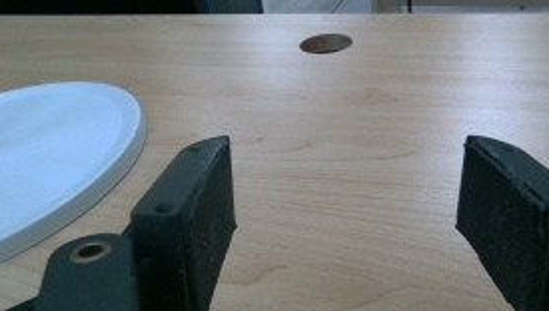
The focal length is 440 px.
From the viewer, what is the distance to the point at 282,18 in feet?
1.570

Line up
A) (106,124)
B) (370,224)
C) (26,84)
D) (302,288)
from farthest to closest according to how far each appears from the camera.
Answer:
1. (26,84)
2. (106,124)
3. (370,224)
4. (302,288)

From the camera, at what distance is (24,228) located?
23.4 centimetres

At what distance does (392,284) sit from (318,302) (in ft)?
0.105

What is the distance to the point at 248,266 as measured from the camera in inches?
7.92

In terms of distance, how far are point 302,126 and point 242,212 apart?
0.085 metres

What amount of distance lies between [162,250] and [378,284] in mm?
129

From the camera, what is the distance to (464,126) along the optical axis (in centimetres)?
26.2

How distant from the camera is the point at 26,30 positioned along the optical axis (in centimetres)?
57.8

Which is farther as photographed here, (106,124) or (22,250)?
(106,124)

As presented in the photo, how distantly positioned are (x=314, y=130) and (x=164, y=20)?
32.4 cm

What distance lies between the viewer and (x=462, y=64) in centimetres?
33.0

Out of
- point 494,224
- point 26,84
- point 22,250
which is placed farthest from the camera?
point 26,84

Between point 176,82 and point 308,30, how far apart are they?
145mm

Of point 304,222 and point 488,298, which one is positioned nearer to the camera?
point 488,298

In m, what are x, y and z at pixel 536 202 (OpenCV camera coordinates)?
(0.045, 0.008, 0.069)

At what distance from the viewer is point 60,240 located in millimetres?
238

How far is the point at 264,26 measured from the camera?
465 millimetres

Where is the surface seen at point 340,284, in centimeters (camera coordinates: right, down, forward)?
(2.9, 5.5, 18.4)

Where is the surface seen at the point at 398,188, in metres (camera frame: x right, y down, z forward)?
(0.066, 0.018, 0.226)

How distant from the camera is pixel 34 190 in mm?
262

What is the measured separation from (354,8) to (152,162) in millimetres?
2494

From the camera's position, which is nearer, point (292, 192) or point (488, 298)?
point (488, 298)
